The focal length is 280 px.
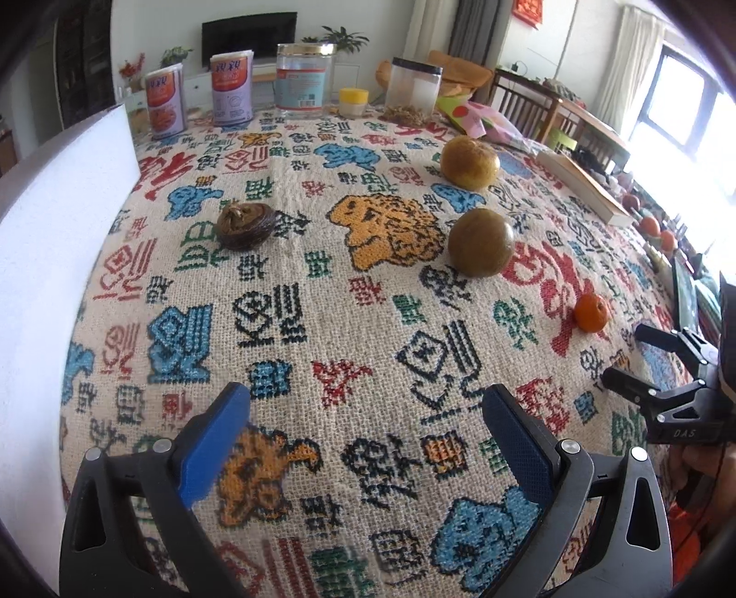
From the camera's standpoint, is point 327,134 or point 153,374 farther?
point 327,134

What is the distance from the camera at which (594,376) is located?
157 millimetres

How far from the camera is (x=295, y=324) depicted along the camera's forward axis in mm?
153

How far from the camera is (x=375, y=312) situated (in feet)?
0.539

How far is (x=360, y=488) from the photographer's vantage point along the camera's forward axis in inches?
4.21

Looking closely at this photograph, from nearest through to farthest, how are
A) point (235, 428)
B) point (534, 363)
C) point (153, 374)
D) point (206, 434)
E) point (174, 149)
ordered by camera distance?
point (206, 434) → point (235, 428) → point (153, 374) → point (534, 363) → point (174, 149)

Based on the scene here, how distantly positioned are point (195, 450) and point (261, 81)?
8.474 feet

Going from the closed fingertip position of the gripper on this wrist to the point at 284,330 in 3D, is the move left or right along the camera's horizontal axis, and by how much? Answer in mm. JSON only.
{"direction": "left", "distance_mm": 43}

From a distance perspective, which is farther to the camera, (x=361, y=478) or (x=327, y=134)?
(x=327, y=134)

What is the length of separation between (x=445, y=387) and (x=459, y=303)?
0.060 m

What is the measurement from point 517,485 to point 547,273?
181 millimetres

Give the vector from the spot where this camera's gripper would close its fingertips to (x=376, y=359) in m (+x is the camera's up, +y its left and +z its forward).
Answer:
(0.006, -0.007, 0.017)

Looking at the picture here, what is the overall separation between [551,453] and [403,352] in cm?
9.7

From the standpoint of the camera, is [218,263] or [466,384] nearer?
[466,384]

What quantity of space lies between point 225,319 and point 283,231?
8.0 centimetres

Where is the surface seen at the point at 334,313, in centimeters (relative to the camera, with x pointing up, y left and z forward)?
(-0.5, 1.7, 16.0)

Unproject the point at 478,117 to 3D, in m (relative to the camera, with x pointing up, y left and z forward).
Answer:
(0.316, -0.192, 0.377)

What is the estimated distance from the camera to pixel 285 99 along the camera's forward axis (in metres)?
0.333

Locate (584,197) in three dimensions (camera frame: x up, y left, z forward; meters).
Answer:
(0.191, -0.390, 0.365)

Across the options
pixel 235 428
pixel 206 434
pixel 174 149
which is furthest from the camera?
pixel 174 149

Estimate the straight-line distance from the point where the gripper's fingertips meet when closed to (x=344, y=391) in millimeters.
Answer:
13

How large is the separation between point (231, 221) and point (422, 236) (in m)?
0.139

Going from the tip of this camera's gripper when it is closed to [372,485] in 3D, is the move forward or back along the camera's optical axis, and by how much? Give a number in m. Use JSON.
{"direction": "back", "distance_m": 0.022}

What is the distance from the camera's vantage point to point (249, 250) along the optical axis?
18.2 centimetres

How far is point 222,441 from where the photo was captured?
8.2cm

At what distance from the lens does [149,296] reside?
14.8 centimetres

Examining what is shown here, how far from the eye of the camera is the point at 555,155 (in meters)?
0.411
